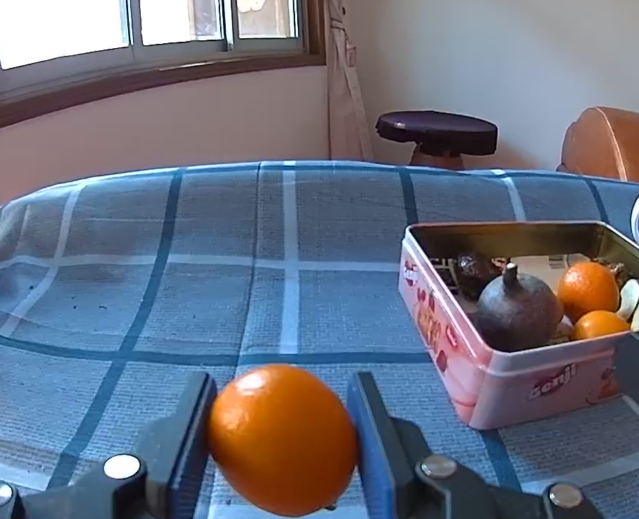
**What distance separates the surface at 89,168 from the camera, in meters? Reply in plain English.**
The camera sees the surface at 89,168 at a depth of 1.162 meters.

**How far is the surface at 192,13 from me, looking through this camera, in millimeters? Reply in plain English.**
From the lens, the surface at 192,13 is about 1491 millimeters away.

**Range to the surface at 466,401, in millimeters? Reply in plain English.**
The surface at 466,401 appears at a camera distance of 201 millimeters.

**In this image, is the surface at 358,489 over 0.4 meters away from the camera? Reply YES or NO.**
NO

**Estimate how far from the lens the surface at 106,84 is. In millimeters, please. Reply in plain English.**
The camera sees the surface at 106,84 at a depth of 1136 millimeters.

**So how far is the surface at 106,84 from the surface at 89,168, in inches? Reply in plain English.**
Going straight from the surface at 106,84 to the surface at 89,168 covers 10.5 inches.

